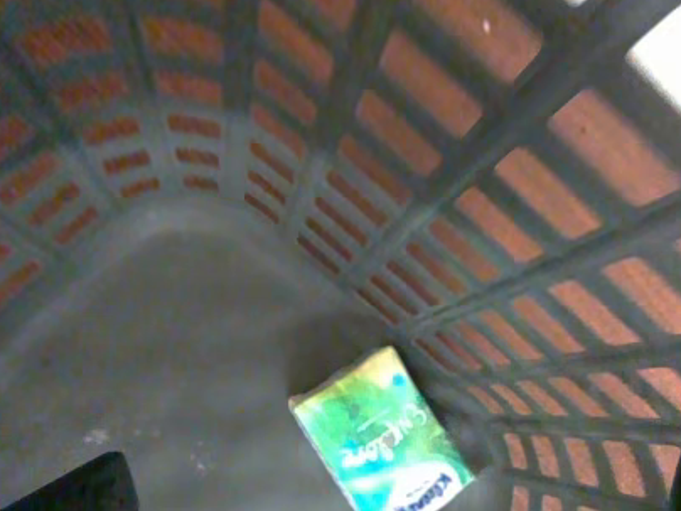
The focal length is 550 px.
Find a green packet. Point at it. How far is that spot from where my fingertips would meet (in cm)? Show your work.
Where the fingertips would meet: at (402, 479), depth ≈ 9.5 cm
Green packet: at (380, 449), depth ≈ 24.2 cm
Ahead = object depth - fingertip depth = 24.2 - 9.5 = 14.7 cm
Right of the fingertips ≈ -1.1 cm
Down from the fingertips ≈ 3.8 cm
Distance = sqrt(ahead^2 + right^2 + down^2) = sqrt(14.7^2 + (-1.1)^2 + 3.8^2) = 15.2 cm
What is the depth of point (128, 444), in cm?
23.6
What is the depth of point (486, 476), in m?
0.276
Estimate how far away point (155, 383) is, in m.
0.243
